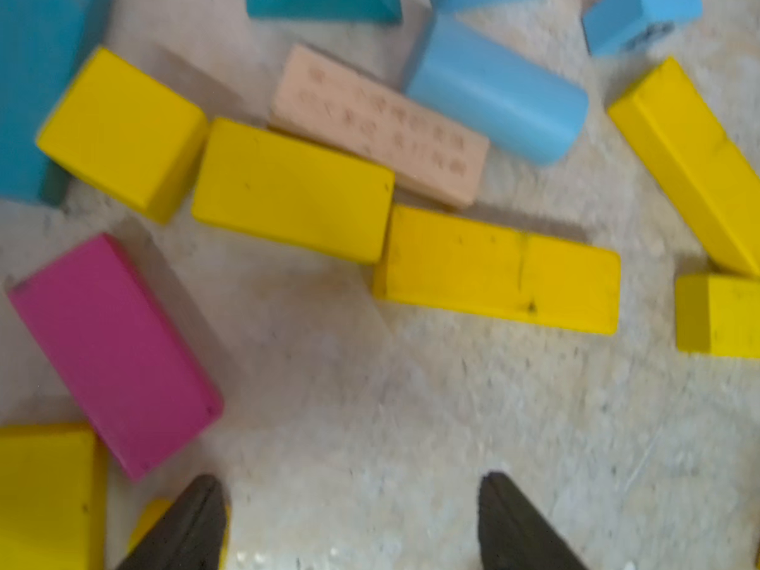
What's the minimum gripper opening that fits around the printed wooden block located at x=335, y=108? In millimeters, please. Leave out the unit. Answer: 24
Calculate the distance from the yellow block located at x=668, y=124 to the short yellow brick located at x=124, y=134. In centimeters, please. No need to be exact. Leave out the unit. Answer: 20
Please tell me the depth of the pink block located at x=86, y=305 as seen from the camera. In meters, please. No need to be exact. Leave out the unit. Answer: 0.12
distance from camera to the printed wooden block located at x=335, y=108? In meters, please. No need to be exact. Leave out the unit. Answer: 0.14
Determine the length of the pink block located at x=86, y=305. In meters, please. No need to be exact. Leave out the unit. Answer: 0.06
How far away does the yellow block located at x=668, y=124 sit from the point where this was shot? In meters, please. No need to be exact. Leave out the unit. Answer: 0.17
